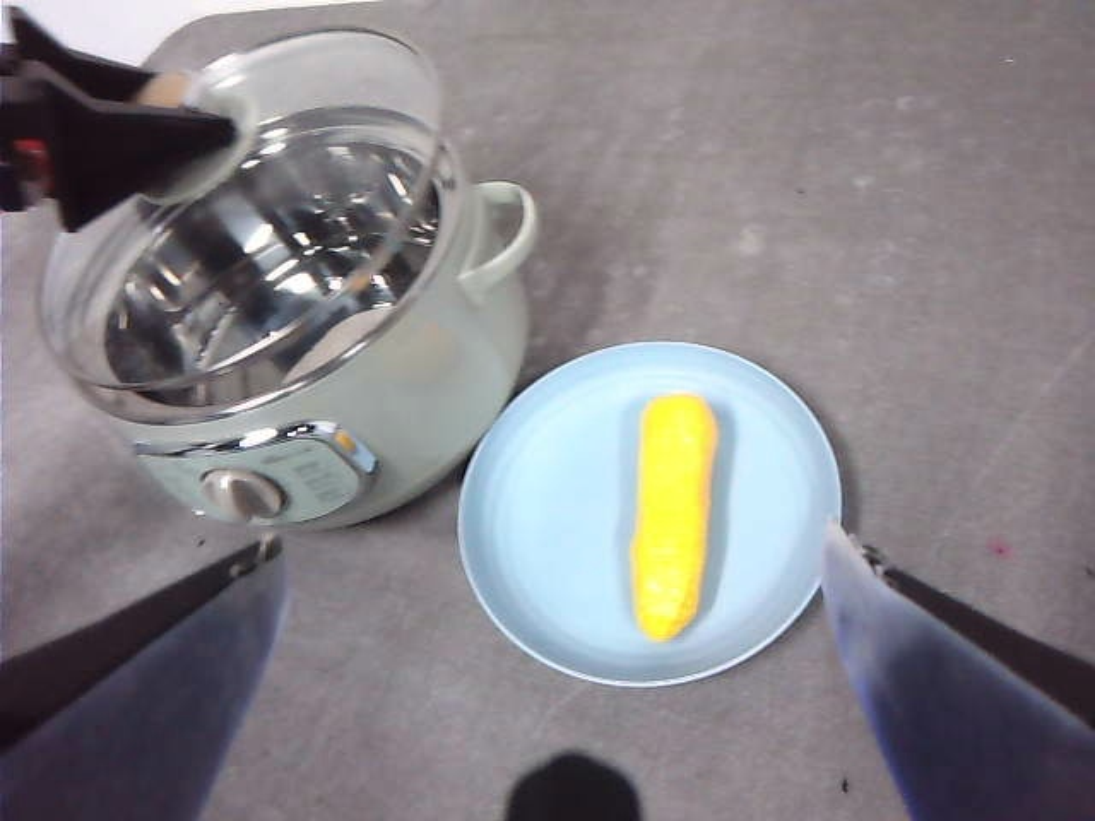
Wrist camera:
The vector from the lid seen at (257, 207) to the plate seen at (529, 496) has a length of ten inches.
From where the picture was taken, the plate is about seventeen inches away.
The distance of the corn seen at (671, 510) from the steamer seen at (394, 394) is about six inches.
